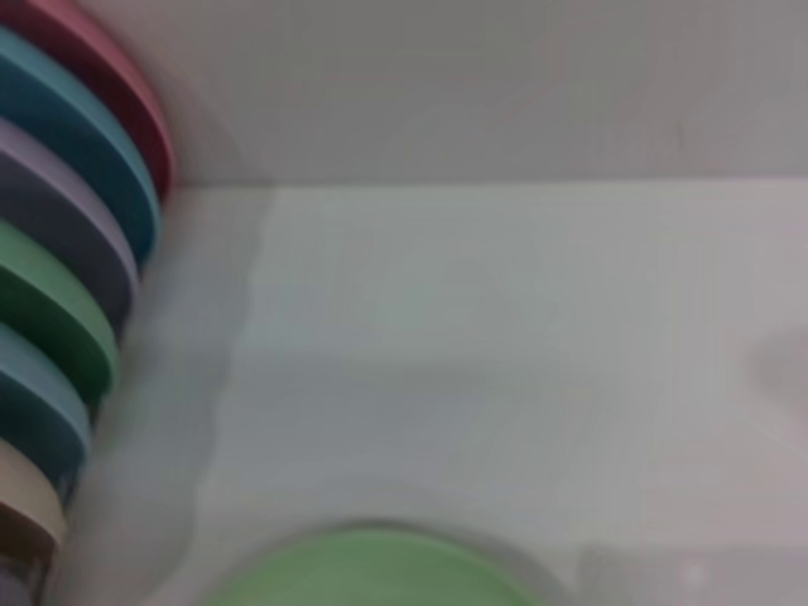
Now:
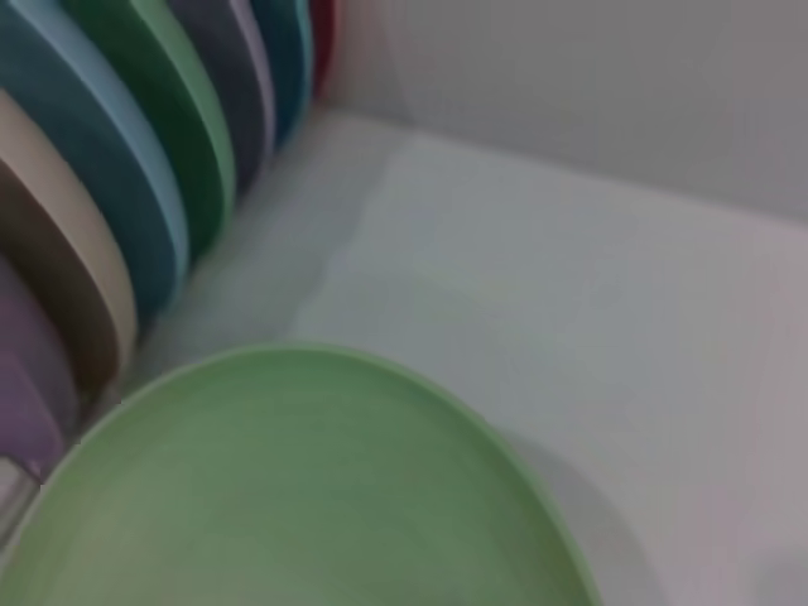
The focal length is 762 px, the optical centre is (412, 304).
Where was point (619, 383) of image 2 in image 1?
[531, 380]
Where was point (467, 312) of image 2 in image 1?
[374, 352]
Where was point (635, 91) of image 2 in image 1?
[461, 92]
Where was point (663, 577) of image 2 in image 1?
[618, 560]
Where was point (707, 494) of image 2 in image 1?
[635, 466]
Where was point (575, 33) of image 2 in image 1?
[384, 57]
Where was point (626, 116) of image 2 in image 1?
[461, 115]
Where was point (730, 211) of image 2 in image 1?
[586, 171]
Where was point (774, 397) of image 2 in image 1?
[670, 350]
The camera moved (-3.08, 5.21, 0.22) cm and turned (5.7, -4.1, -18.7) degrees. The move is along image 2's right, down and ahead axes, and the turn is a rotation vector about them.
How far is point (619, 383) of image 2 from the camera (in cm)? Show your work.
Match in image 1: (531, 380)
Lens distortion: small
Without the rotation = (531, 380) rotated by (-5.7, 4.1, 18.7) degrees = (545, 502)
Disparity in y = 502 - 383 = 119 px
Pixels from centre = 502 - 304 = 198 px
Depth = (focal length · move down - pixels from centre · move ahead) / disparity = (762 · 5.21 - 198 · 0.22) / 119 = (3970.02 - 43.56) / 119 = 3926.46 / 119 = 33.0 cm
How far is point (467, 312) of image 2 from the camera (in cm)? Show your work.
Match in image 1: (374, 352)
Lens distortion: small
Without the rotation = (374, 352) rotated by (-5.7, 4.1, 18.7) degrees = (402, 421)
Disparity in y = 421 - 312 = 109 px
Pixels from centre = 421 - 304 = 117 px
Depth = (focal length · move down - pixels from centre · move ahead) / disparity = (762 · 5.21 - 117 · 0.22) / 109 = (3970.02 - 25.74) / 109 = 3944.28 / 109 = 36.2 cm
